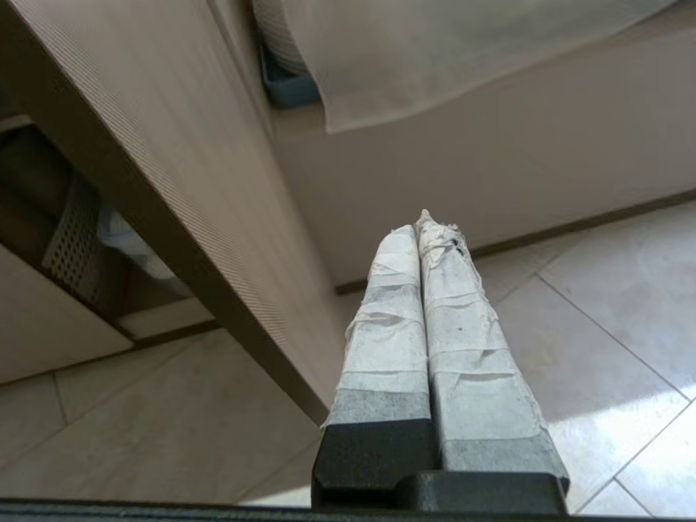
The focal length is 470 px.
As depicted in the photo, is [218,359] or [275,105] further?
[218,359]

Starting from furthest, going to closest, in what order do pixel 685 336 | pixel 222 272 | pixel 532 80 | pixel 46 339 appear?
pixel 46 339 > pixel 685 336 > pixel 532 80 > pixel 222 272

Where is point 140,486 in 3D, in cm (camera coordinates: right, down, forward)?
(-36.9, 40.3, 85.3)

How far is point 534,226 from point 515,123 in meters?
0.285

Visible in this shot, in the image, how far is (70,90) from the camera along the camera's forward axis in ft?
0.407

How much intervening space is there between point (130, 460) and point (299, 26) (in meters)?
0.805

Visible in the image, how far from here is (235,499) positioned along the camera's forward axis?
2.633ft

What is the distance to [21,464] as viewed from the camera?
3.061ft

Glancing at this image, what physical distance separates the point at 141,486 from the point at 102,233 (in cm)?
45.3

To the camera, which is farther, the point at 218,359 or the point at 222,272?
the point at 218,359

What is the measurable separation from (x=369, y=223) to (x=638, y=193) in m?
0.549

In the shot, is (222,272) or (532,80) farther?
(532,80)

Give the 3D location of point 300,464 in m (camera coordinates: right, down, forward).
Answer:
(-0.080, 0.350, 0.807)

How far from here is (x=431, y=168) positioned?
2.424 ft

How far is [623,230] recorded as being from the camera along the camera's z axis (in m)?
0.929

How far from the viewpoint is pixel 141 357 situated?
3.338 ft

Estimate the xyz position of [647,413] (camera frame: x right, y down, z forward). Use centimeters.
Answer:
(49.2, 25.1, 72.7)

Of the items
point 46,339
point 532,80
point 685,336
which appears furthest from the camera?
point 46,339

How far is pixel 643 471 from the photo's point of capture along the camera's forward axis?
682mm

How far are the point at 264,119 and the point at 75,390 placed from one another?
2.465ft

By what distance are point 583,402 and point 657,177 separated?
0.461 m

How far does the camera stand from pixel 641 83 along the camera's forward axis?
676mm

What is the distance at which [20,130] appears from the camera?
0.873 m
